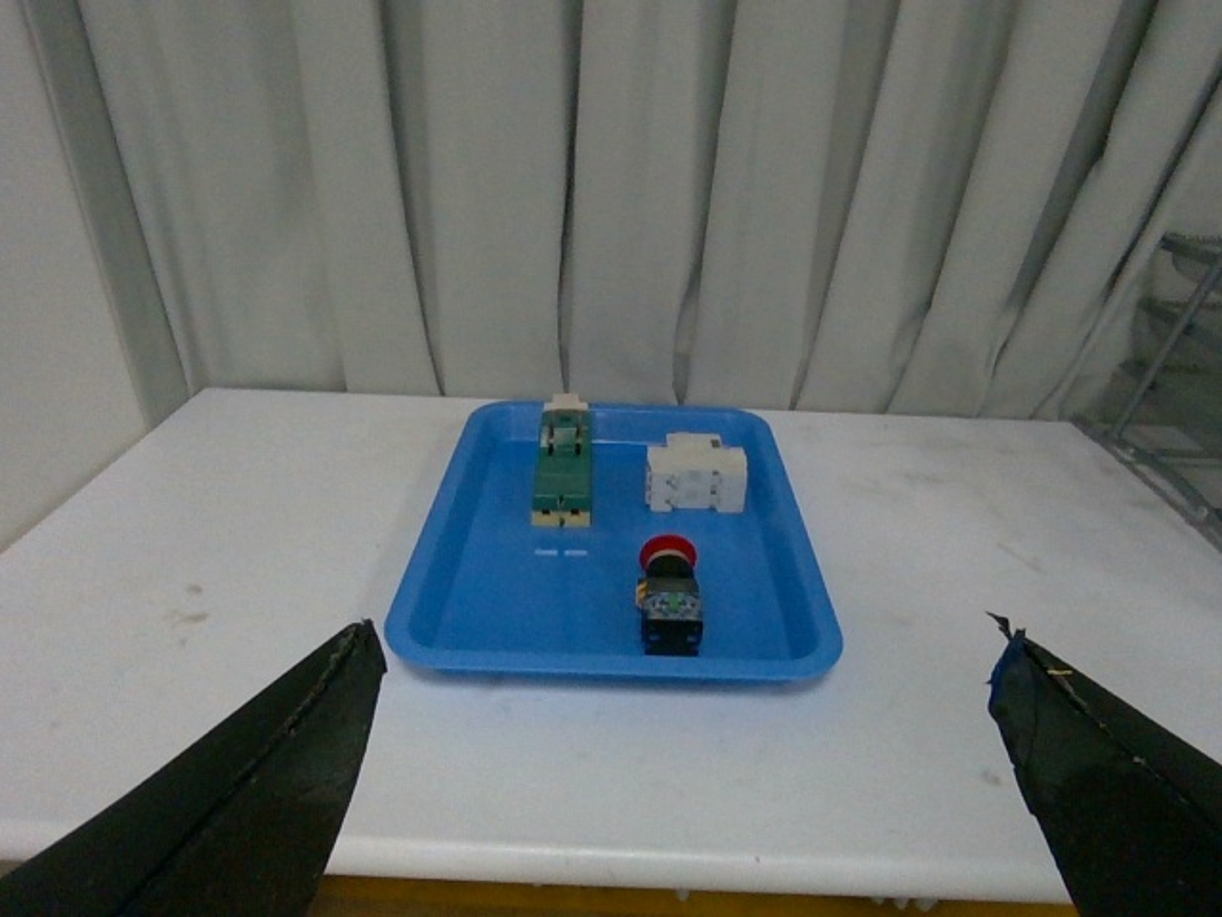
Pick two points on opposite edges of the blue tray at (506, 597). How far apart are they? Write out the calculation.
Physical size ≈ 26.0 cm
Edge pixels: (420, 534), (811, 547)
Size in pixels = √((811 - 420)² + (547 - 534)²) = 391 px
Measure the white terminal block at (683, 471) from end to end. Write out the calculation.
Physical size ≈ 7.3 cm
Edge pixels: (648, 471), (745, 473)
Size in pixels = √((745 - 648)² + (473 - 471)²) = 97 px
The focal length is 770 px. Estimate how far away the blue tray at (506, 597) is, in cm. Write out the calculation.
Distance from the camera = focal length · physical size / size in pixels = 770 · 26.0 / 391 = 51.2 cm
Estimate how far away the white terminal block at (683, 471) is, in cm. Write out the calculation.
Distance from the camera = focal length · physical size / size in pixels = 770 · 7.3 / 97 = 57.9 cm
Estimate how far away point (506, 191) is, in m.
0.63
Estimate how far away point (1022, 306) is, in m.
0.69
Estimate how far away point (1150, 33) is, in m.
0.56
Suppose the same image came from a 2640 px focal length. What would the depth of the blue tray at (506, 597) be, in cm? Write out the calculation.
Distance from the camera = focal length · physical size / size in pixels = 2640 · 26.0 / 391 = 175.5 cm
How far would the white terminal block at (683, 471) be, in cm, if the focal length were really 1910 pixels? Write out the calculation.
Distance from the camera = focal length · physical size / size in pixels = 1910 · 7.3 / 97 = 143.7 cm
